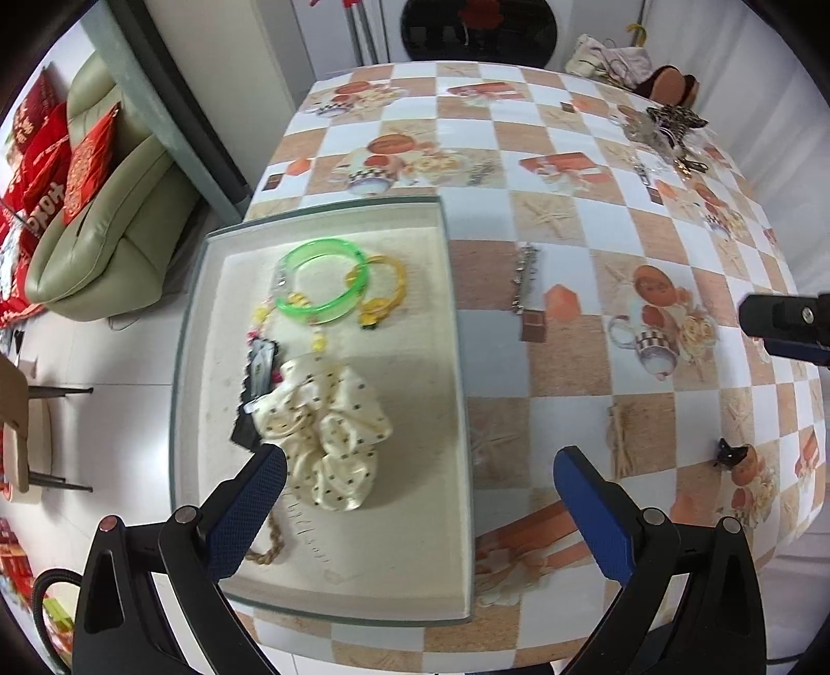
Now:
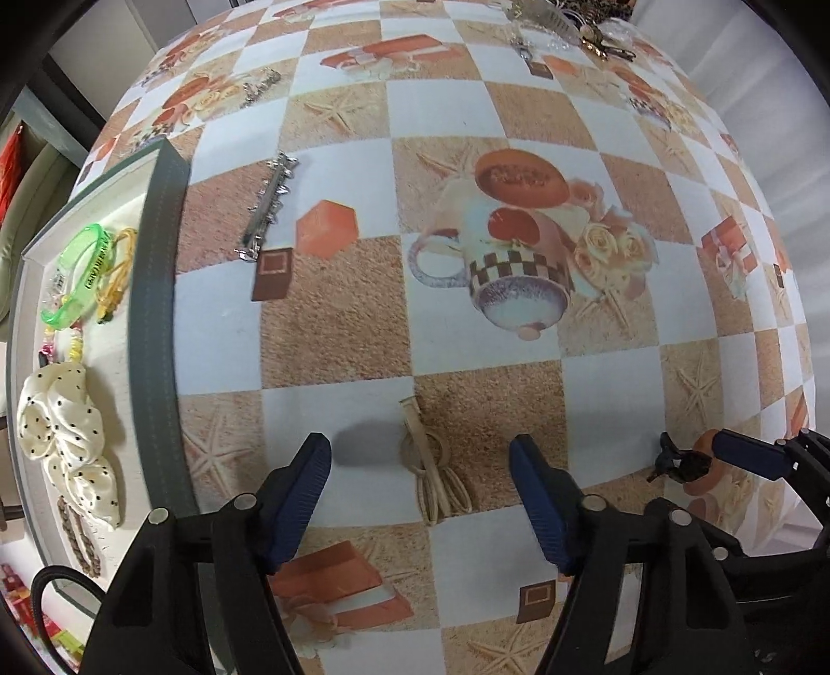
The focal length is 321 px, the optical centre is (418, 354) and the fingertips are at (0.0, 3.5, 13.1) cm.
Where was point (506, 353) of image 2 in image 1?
[651, 386]
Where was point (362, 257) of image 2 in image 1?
[585, 325]
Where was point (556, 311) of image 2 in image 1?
[672, 366]
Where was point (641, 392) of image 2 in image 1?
[710, 414]
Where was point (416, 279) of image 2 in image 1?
[612, 342]
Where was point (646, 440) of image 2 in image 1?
[712, 442]
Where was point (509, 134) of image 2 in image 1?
[646, 254]
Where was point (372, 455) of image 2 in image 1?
[590, 439]
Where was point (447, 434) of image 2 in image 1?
[627, 428]
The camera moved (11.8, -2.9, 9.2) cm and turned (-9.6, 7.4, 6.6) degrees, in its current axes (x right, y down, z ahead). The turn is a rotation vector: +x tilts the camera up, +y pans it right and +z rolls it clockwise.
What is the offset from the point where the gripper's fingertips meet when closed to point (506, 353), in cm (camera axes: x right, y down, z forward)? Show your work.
Same point in image 1: (651, 386)
Lens distortion: too large to triangulate
Estimated depth ≈ 13.3 cm
Right of the camera = (x − centre x) × depth ÷ focal length = (506 − 418) × 13.3 ÷ 321 = 3.6 cm
Down from the camera = (y − centre y) × depth ÷ focal length = (353 − 354) × 13.3 ÷ 321 = 0.0 cm
Offset = (right, down, depth) − fingertips = (3.6, 0.0, 13.3) − (0.0, 3.5, 13.1) = (3.6, -3.5, 0.2) cm
Is that point where the fingertips would close? no
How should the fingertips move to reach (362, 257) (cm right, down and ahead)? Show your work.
Same point in image 1: (585, 325)
Lens distortion: too large to triangulate
Estimated depth ≈ 13.7 cm
Right of the camera ≈ -2.5 cm
Down from the camera ≈ -4.4 cm
Offset = (right, down, depth) − fingertips = (-2.5, -4.4, 13.7) − (0.0, 3.5, 13.1) = (-2.5, -7.9, 0.6) cm
Is that point where the fingertips would close? no
